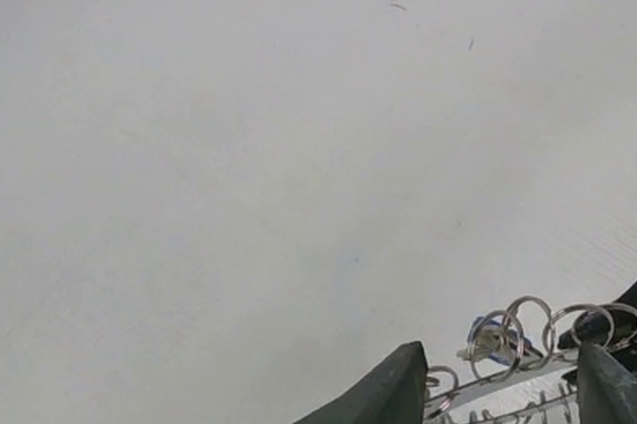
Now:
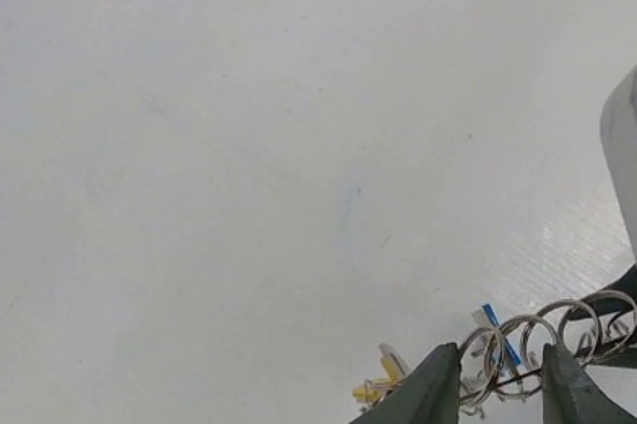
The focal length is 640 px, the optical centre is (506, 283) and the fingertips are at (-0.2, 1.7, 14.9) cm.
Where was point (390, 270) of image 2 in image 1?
[378, 330]
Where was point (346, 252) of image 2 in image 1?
[339, 312]
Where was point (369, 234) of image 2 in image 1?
[362, 298]
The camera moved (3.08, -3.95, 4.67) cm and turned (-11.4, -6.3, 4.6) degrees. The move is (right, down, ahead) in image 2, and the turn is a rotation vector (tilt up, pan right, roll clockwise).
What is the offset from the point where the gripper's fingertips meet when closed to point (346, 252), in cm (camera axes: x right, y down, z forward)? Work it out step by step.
In image 1: (339, 312)
Lens distortion: small
With the camera's turn undone = (339, 312) rotated by (11.4, 6.3, -4.6) degrees = (409, 195)
Parallax in x = 409 - 346 = 63 px
Pixels from centre = 409 - 506 = -97 px
Depth = (focal length * move right - pixels from centre * move ahead) / parallax = (640 * 3.08 - (-97) * 4.67) / 63 = (1971.2 - (-452.99)) / 63 = 2424.19 / 63 = 38.5 cm
Right of the camera = (x - centre x) * depth / focal length = (346 - 506) * 38.5 / 640 = -9.6 cm
Down from the camera = (y - centre y) * depth / focal length = (252 - 283) * 38.5 / 640 = -1.9 cm
Offset = (right, down, depth) - fingertips = (-9.6, -1.9, 38.5) - (-0.2, 1.7, 14.9) = (-9.4, -3.6, 23.6) cm
Would closing now pinch that exact spot? no
